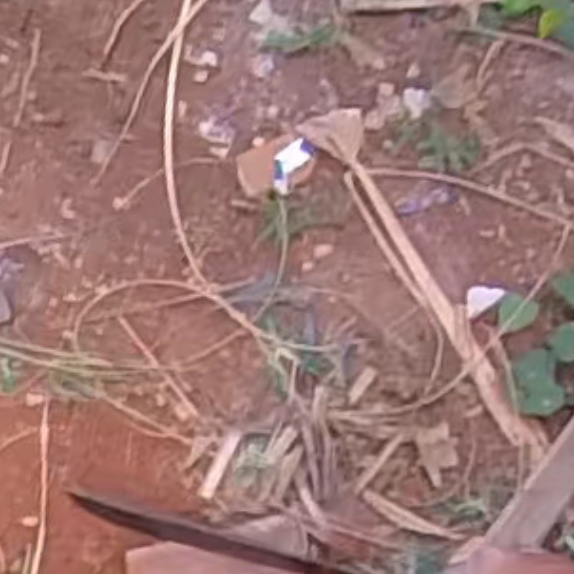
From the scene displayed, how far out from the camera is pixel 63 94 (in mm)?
945

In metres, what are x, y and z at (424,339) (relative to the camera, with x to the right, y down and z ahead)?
(0.101, 0.038, 0.898)

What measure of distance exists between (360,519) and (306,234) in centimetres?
22.5

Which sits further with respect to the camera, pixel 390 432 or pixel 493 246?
pixel 493 246

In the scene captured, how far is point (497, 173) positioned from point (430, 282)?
120 millimetres

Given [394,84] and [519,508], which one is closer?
[519,508]

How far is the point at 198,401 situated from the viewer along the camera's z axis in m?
0.853

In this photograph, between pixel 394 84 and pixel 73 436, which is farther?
pixel 394 84

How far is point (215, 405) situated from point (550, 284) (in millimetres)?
267

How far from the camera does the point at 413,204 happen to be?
957mm

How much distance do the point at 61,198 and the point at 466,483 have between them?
360 mm

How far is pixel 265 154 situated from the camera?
95.1 cm

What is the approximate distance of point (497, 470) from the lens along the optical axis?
85.6cm

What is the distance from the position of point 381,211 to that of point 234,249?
123 millimetres

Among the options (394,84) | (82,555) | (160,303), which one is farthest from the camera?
(394,84)

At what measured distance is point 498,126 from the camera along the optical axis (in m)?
1.010

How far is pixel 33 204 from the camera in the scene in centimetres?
90.3

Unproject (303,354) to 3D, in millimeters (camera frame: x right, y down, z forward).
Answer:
(11, 48, 874)

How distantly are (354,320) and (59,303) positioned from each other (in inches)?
8.42

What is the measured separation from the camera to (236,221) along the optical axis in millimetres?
926

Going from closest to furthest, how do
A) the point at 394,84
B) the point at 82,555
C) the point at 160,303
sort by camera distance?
the point at 82,555
the point at 160,303
the point at 394,84

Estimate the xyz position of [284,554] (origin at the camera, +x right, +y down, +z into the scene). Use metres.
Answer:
(-0.002, 0.175, 0.804)

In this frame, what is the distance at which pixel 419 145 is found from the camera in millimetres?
973
